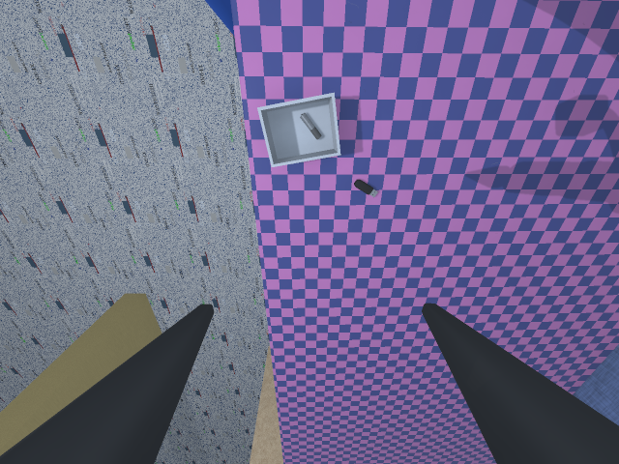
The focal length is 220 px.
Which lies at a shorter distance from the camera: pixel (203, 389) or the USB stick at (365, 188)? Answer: It's the USB stick at (365, 188).
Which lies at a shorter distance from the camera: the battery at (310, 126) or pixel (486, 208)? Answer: It's the battery at (310, 126).
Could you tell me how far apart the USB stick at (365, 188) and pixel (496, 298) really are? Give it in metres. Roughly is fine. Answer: Best guess: 0.45 m.
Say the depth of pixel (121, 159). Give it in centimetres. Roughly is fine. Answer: I'd estimate 125 cm.
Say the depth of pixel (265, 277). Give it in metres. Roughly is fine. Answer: 0.51 m, roughly.
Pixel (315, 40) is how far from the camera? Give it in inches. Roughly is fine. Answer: About 13 in from the camera.
